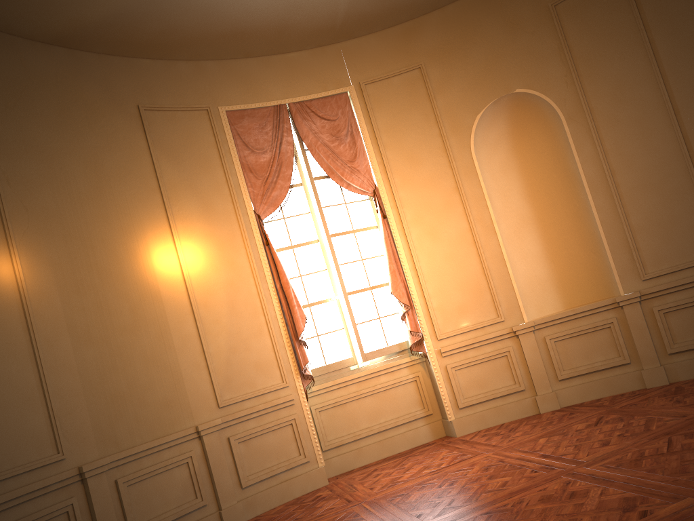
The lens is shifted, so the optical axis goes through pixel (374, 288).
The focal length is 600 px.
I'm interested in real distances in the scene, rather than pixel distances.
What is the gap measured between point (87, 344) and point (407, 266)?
3.04 m

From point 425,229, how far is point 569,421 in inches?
91.5

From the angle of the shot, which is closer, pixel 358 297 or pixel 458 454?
pixel 458 454

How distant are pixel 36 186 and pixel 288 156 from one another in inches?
92.0

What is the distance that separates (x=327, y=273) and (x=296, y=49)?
2.35m

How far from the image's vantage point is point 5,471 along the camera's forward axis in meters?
3.70

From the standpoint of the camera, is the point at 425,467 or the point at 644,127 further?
the point at 644,127

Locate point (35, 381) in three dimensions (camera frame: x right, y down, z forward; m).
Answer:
(-2.31, 0.63, 4.09)

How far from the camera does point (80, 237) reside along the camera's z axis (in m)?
4.72

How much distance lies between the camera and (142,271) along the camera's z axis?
5049mm

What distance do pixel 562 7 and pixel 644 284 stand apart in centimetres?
276

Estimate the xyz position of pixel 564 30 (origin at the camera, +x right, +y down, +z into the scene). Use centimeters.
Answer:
(183, -248, 579)

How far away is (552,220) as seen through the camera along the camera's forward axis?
6.37m

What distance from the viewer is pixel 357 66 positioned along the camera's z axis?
634 centimetres

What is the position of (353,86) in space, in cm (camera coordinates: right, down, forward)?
(-22, -212, 631)

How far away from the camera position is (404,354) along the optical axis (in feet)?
20.5

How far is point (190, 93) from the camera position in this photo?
5.78m

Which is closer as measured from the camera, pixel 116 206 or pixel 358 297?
pixel 116 206

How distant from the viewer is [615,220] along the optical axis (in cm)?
568

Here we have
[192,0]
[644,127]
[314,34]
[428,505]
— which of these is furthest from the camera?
[314,34]

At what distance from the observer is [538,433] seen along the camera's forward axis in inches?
200

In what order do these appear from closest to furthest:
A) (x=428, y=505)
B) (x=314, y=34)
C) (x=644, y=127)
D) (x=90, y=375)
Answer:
(x=428, y=505)
(x=90, y=375)
(x=644, y=127)
(x=314, y=34)

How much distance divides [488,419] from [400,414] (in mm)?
891
